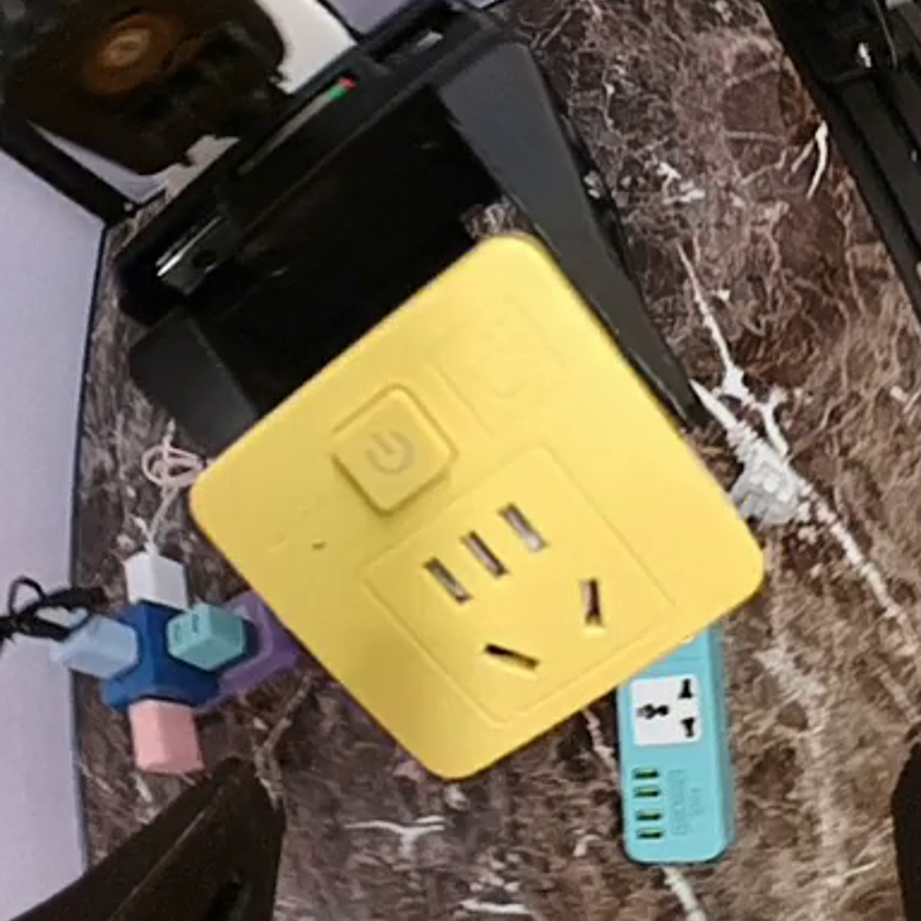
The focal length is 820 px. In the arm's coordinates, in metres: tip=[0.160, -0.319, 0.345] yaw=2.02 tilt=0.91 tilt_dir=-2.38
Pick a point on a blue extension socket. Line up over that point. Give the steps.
Blue extension socket: pixel (672, 713)
Spot straight below the gripper: (832, 735)
Error right in the picture ≈ -0.075 m
Error up in the picture ≈ 0.016 m
Picture right, in the arm's axes = (cos(yaw), sin(yaw)) = (cos(2.02), sin(2.02)) = (-0.434, 0.901)
Picture up, in the arm's axes = (-sin(yaw), cos(yaw)) = (-0.901, -0.434)
Move = error right · picture right + error up · picture up = -0.075 · (-0.434, 0.901) + 0.016 · (-0.901, -0.434) = (0.018, -0.075) m
Target = tip + move = (0.160, -0.319) + (0.018, -0.075) = (0.178, -0.394) m
Distance to move = √(0.018² + (-0.075)²) = 0.077 m
Lined up to begin with (within 0.02 m)? 0.077 ≥ 0.02, so no
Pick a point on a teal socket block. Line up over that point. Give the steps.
Teal socket block: pixel (209, 636)
Spot straight below the gripper: (832, 735)
Error right in the picture ≈ -0.348 m
Error up in the picture ≈ 0.054 m
Picture right, in the arm's axes = (cos(yaw), sin(yaw)) = (cos(2.02), sin(2.02)) = (-0.434, 0.901)
Picture up, in the arm's axes = (-sin(yaw), cos(yaw)) = (-0.901, -0.434)
Move = error right · picture right + error up · picture up = -0.348 · (-0.434, 0.901) + 0.054 · (-0.901, -0.434) = (0.102, -0.337) m
Target = tip + move = (0.160, -0.319) + (0.102, -0.337) = (0.262, -0.656) m
Distance to move = √(0.102² + (-0.337)²) = 0.352 m
Lined up to begin with (within 0.02 m)? 0.352 ≥ 0.02, so no
